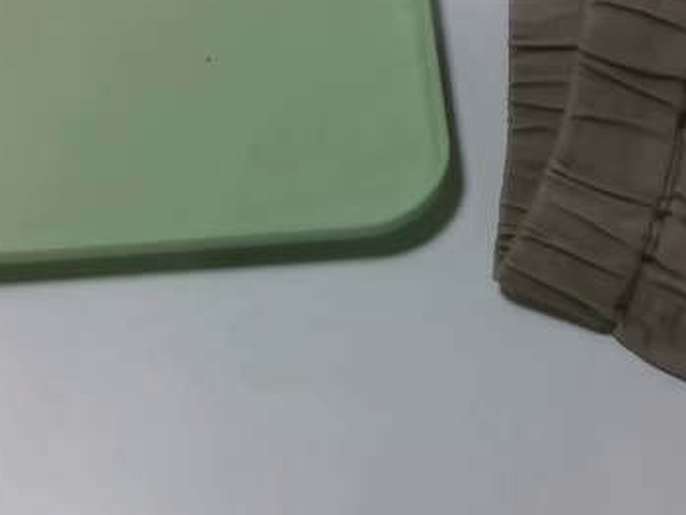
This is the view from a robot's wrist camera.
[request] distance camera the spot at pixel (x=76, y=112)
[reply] approx. 0.437 metres
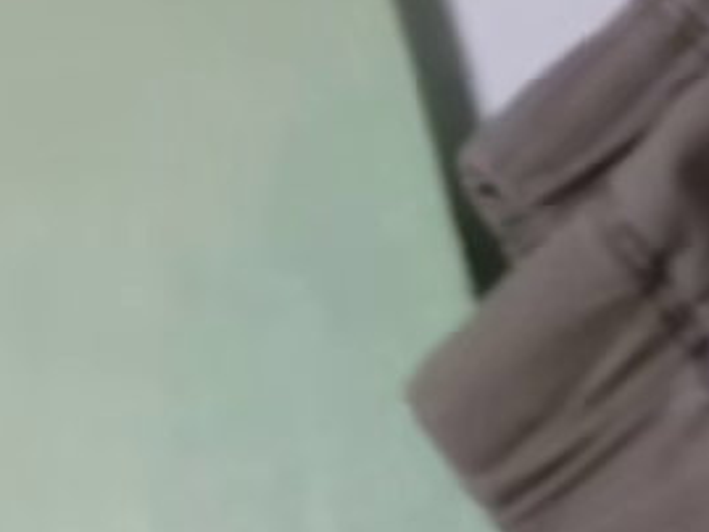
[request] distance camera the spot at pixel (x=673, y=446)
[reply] approx. 0.237 metres
